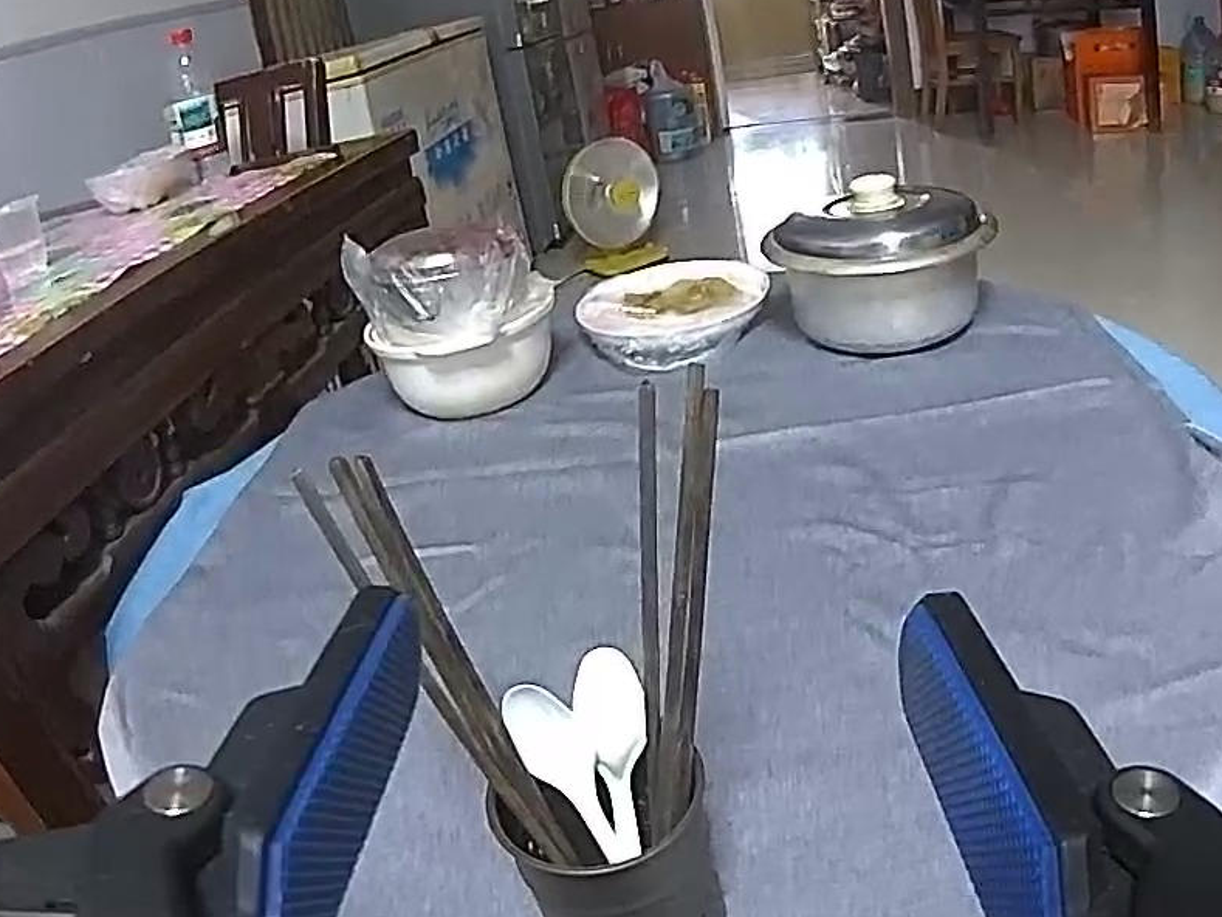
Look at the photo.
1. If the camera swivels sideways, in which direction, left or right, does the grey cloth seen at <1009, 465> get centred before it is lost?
Right
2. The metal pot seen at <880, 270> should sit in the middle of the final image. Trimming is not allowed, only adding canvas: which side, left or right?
Right
